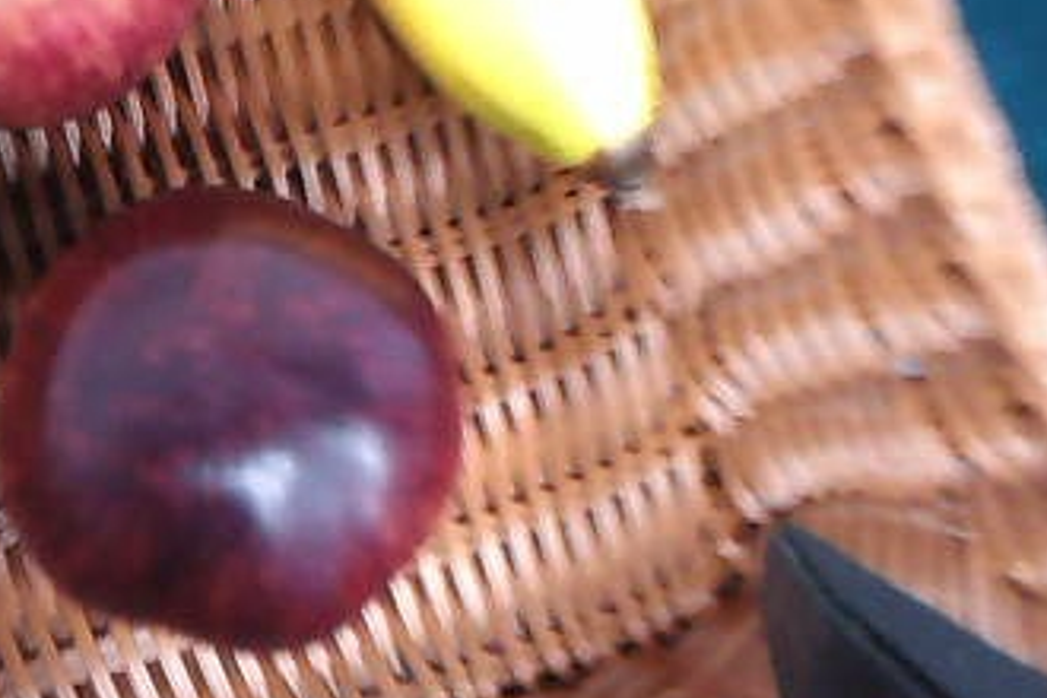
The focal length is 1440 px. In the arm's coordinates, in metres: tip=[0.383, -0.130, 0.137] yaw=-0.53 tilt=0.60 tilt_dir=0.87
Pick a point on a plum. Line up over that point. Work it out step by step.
Plum: at (233, 414)
Going straight down, the gripper lands at: (297, 575)
Gap right in the picture ≈ -0.008 m
Gap up in the picture ≈ 0.018 m
Picture right, in the arm's axes = (cos(yaw), sin(yaw)) = (cos(-0.53), sin(-0.53)) = (0.863, -0.506)
Picture up, in the arm's axes = (-sin(yaw), cos(yaw)) = (0.506, 0.863)
Move = gap right × picture right + gap up × picture up = -0.008 × (0.863, -0.506) + 0.018 × (0.506, 0.863) = (0.002, 0.020) m
Goal = tip + move = (0.383, -0.130) + (0.002, 0.020) = (0.385, -0.110) m
Length of the move = √(0.002² + 0.020²) = 0.02010 m
Lined up before the move (within 0.02 m)? 0.02010 ≥ 0.02, so no
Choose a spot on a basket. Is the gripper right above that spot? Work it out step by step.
Basket: at (883, 293)
Going straight down, the gripper lands at: (297, 575)
Gap right in the picture ≈ 0.083 m
Gap up in the picture ≈ 0.038 m
Picture right, in the arm's axes = (cos(yaw), sin(yaw)) = (cos(-0.53), sin(-0.53)) = (0.863, -0.506)
Picture up, in the arm's axes = (-sin(yaw), cos(yaw)) = (0.506, 0.863)
Move = gap right × picture right + gap up × picture up = 0.083 × (0.863, -0.506) + 0.038 × (0.506, 0.863) = (0.091, -0.009) m
Goal = tip + move = (0.383, -0.130) + (0.091, -0.009) = (0.474, -0.139) m
Length of the move = √(0.091² + (-0.009)²) = 0.091 m
Lined up (within 0.02 m)? 0.091 ≥ 0.02, so no
